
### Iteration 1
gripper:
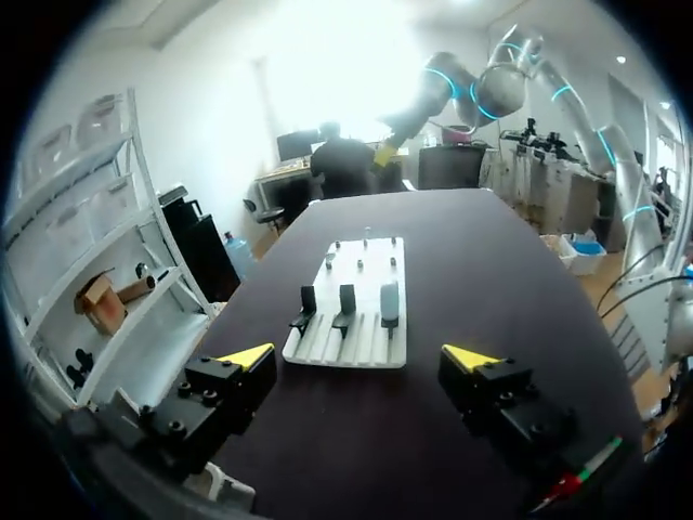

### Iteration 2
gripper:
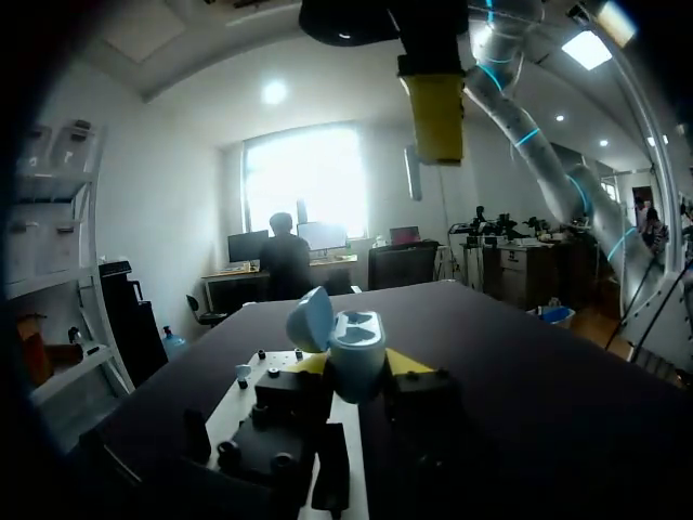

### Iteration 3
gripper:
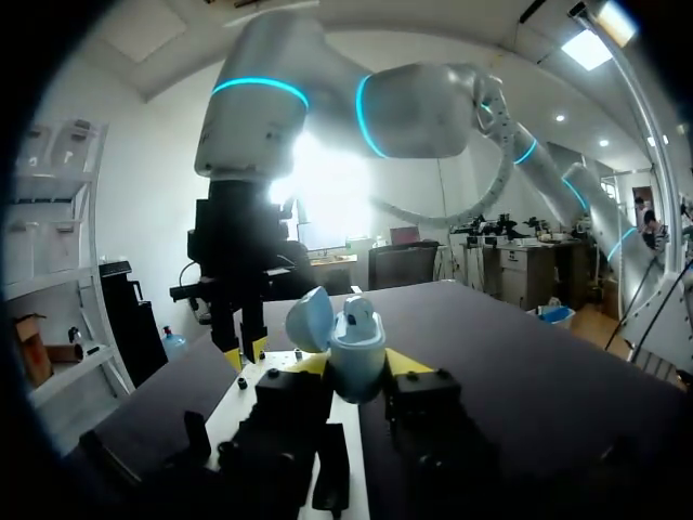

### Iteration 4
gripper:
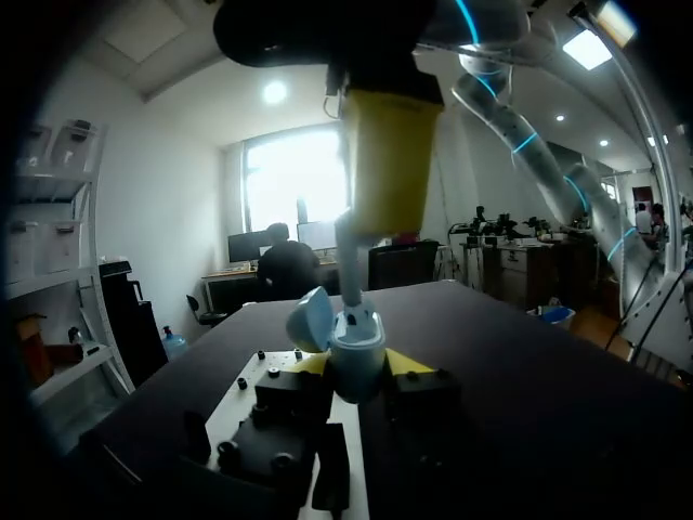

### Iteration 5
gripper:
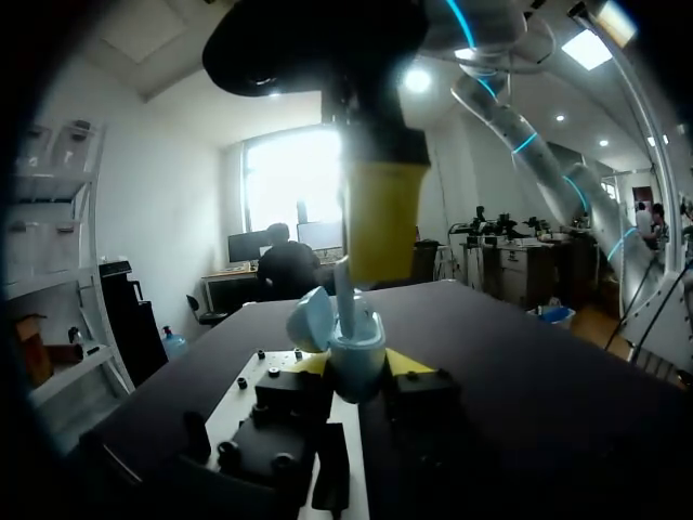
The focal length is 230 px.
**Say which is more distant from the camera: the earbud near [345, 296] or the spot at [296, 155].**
The spot at [296, 155]

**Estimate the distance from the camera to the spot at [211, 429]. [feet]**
0.5 ft

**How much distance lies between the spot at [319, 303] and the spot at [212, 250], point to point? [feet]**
9.3 ft

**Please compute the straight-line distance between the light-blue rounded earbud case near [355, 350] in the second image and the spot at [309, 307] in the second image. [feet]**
0.1 ft

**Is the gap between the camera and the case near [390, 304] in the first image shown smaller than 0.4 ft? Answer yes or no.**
No

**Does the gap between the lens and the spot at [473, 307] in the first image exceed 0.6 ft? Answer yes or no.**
Yes

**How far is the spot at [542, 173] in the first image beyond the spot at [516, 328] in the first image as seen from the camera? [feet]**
3.7 ft

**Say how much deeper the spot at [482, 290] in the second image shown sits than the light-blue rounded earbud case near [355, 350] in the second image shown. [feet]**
6.3 ft

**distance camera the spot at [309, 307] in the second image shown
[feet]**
0.3 ft

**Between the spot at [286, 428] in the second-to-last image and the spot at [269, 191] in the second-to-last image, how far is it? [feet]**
10.0 ft

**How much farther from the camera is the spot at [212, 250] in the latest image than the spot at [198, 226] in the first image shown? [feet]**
3.4 ft

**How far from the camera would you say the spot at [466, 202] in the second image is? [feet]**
8.5 ft

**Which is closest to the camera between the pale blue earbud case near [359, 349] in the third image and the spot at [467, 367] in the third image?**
The pale blue earbud case near [359, 349] in the third image

